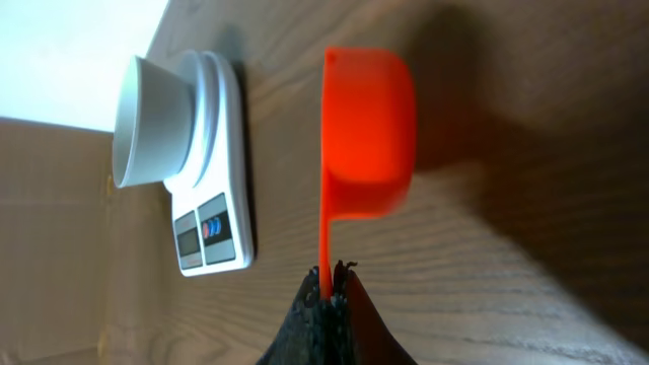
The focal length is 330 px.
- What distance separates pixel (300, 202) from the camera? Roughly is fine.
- 22 cm.
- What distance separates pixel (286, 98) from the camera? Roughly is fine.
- 25 cm.
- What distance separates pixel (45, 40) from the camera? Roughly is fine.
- 62 cm.
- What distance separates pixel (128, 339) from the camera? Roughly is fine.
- 62 cm.
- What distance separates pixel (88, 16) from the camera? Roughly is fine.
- 58 cm.
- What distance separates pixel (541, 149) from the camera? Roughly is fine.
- 12 cm.
